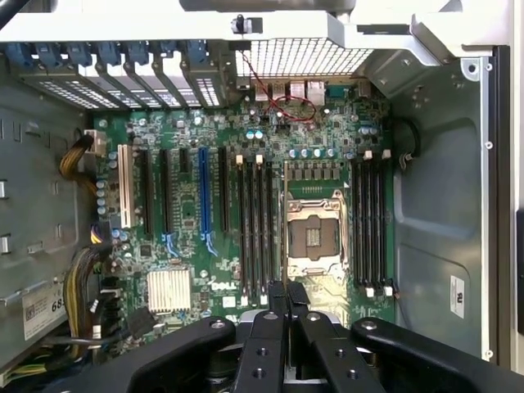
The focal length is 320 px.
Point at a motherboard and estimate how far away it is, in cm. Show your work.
Location: (221, 202)
Opposite edges: (97, 222), (392, 202)
Size in pixels = √((392 - 97)² + (222 - 202)²) = 296 px
True size ≈ 32.0 cm
Distance from the camera = focal length × true size / size in pixels = 320 × 32.0 / 296 = 34.6 cm
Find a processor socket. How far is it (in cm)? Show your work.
Location: (317, 221)
Opposite edges: (317, 200), (317, 274)
Size in pixels = 274 - 200 = 74 px
True size ≈ 8.2 cm
Distance from the camera = focal length × true size / size in pixels = 320 × 8.2 / 74 = 35.5 cm
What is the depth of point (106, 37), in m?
0.191
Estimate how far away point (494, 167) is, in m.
0.207
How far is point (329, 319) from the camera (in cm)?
11.3
